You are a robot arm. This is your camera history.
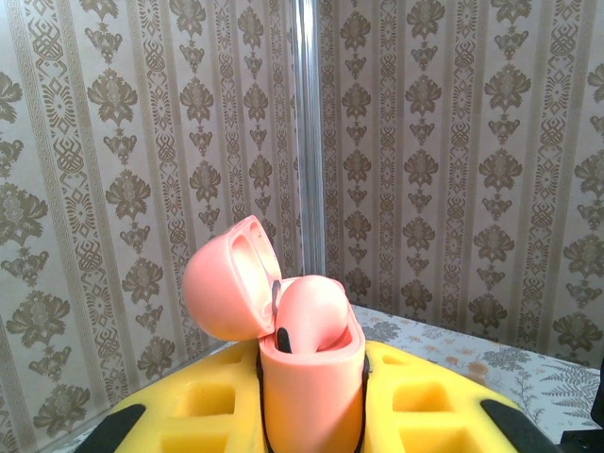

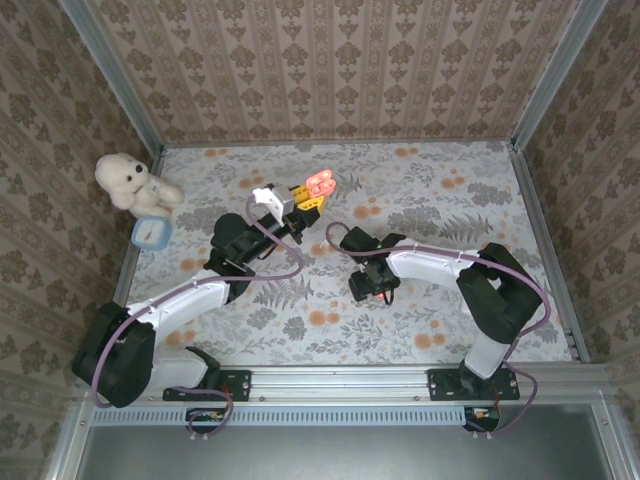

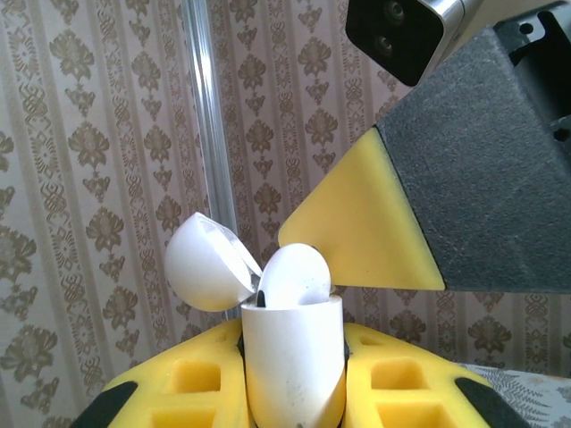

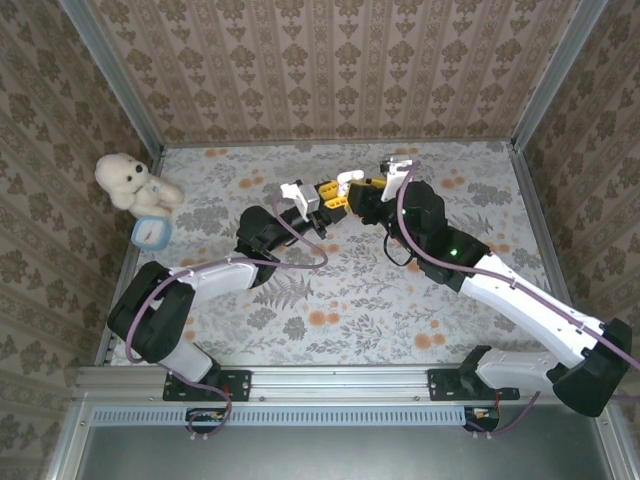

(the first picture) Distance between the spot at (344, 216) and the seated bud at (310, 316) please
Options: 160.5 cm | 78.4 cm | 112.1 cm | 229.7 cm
78.4 cm
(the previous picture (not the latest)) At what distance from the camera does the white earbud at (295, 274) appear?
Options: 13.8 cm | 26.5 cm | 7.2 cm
7.2 cm
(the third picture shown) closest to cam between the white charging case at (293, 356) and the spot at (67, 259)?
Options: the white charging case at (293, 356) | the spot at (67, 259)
the white charging case at (293, 356)
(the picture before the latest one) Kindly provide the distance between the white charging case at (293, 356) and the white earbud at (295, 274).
1.6 cm
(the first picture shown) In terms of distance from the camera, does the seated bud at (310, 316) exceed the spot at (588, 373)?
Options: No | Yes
No
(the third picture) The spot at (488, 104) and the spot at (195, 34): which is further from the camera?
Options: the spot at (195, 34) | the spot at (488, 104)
the spot at (195, 34)
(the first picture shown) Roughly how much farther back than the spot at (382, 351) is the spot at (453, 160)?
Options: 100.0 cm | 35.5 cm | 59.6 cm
59.6 cm
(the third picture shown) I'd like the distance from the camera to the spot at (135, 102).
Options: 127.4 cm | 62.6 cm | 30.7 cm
62.6 cm
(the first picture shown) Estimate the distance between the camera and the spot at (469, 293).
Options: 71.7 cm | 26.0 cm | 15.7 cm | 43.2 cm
71.7 cm
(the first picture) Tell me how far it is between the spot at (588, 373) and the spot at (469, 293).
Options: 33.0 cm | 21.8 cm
21.8 cm
